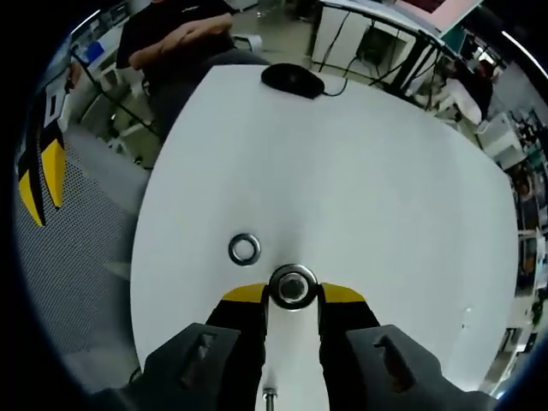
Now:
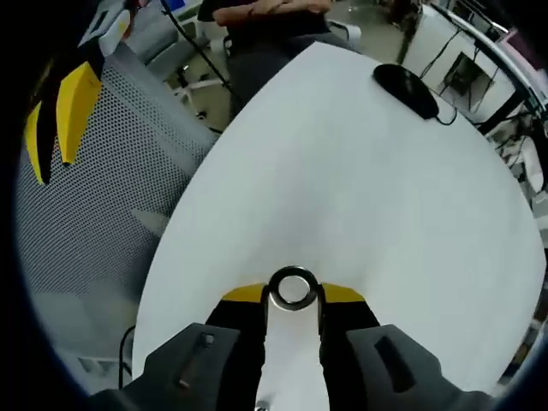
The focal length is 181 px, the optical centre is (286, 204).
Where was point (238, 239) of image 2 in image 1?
[186, 243]
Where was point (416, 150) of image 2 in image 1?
[309, 126]
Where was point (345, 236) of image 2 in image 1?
[263, 212]
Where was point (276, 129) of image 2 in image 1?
[192, 151]
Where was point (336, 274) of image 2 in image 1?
[268, 244]
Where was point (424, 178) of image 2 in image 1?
[322, 145]
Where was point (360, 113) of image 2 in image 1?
[254, 115]
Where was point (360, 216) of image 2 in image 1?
[270, 193]
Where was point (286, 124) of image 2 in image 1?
[198, 145]
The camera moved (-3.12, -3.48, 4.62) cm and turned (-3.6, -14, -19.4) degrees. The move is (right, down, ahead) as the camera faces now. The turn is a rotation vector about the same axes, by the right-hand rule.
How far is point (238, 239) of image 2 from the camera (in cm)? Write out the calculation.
Same point in image 1: (186, 243)
Lens distortion: too large to triangulate
Estimated depth ≈ 17.3 cm
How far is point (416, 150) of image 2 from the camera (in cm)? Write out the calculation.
Same point in image 1: (309, 126)
Lens distortion: too large to triangulate
Estimated depth ≈ 17.6 cm
